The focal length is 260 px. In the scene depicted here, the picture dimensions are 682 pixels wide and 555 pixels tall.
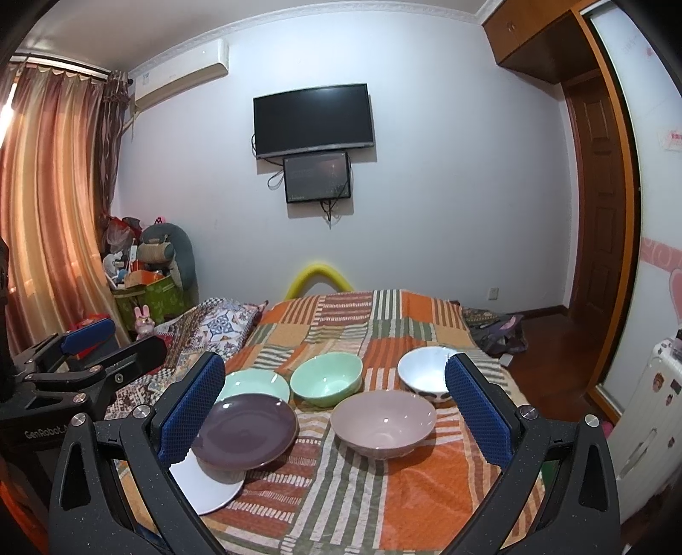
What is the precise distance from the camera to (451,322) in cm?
81.0

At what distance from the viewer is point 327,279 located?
5.639 ft

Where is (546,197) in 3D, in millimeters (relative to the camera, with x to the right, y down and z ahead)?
(1637, -663, 1454)

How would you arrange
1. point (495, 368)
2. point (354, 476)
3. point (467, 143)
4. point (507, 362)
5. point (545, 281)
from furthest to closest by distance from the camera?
point (545, 281), point (467, 143), point (507, 362), point (495, 368), point (354, 476)

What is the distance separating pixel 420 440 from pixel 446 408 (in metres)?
0.142

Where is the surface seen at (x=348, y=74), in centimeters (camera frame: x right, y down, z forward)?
(9.5, -136.5, 131.9)

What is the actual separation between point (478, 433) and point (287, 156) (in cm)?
164.5

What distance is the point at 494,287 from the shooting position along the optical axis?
5.565 feet

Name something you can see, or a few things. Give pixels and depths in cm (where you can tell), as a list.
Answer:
- pink bowl [382, 423]: 39.4 cm
- curtain [47, 214]
- white suitcase [644, 410]
- pale green plate [252, 384]: 54.7 cm
- white plate [209, 485]: 28.0 cm
- purple plate [244, 430]: 40.0 cm

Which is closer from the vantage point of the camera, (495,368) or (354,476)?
(354,476)

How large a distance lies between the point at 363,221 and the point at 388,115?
0.722 metres

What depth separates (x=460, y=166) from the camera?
146.3 cm

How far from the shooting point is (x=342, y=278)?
171.3cm

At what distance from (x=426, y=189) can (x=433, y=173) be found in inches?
4.69

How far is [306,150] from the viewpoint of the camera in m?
1.425

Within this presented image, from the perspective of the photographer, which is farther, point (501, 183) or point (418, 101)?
point (501, 183)

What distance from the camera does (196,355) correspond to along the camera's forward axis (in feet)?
2.644

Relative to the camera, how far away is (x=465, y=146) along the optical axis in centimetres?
141.6
